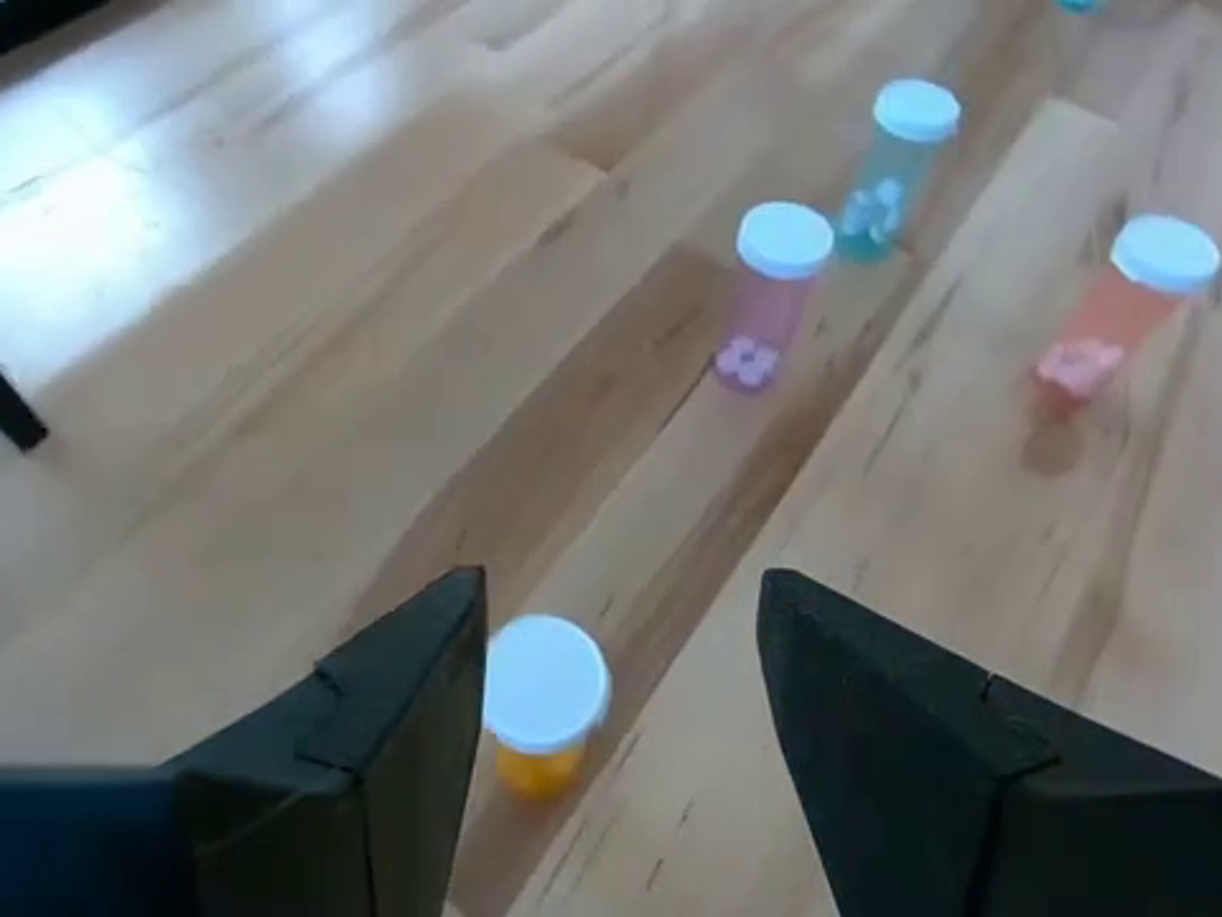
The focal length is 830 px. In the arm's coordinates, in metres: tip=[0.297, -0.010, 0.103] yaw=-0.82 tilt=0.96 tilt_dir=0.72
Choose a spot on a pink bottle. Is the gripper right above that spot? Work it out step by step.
Pink bottle: at (787, 238)
Spot straight below the gripper: (588, 816)
Offset right in the picture ≈ 0.055 m
Offset up in the picture ≈ 0.140 m
Picture right, in the arm's axes = (cos(yaw), sin(yaw)) = (cos(-0.82), sin(-0.82)) = (0.682, -0.731)
Picture up, in the arm's axes = (-sin(yaw), cos(yaw)) = (0.731, 0.682)
Move = offset right · picture right + offset up · picture up = 0.055 · (0.682, -0.731) + 0.140 · (0.731, 0.682) = (0.140, 0.055) m
Goal = tip + move = (0.297, -0.010) + (0.140, 0.055) = (0.437, 0.045) m
Distance to move = √(0.140² + 0.055²) = 0.150 m
Lined up (within 0.02 m)? 0.150 ≥ 0.02, so no
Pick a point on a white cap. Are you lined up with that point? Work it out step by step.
White cap: at (543, 671)
Spot straight below the gripper: (588, 816)
Offset right in the picture ≈ -0.013 m
Offset up in the picture ≈ 0.014 m
Picture right, in the arm's axes = (cos(yaw), sin(yaw)) = (cos(-0.82), sin(-0.82)) = (0.682, -0.731)
Picture up, in the arm's axes = (-sin(yaw), cos(yaw)) = (0.731, 0.682)
Move = offset right · picture right + offset up · picture up = -0.013 · (0.682, -0.731) + 0.014 · (0.731, 0.682) = (0.001, 0.019) m
Goal = tip + move = (0.297, -0.010) + (0.001, 0.019) = (0.298, 0.009) m
Distance to move = √(0.001² + 0.019²) = 0.019 m
Lined up (within 0.02 m)? 0.019 < 0.02, so yes
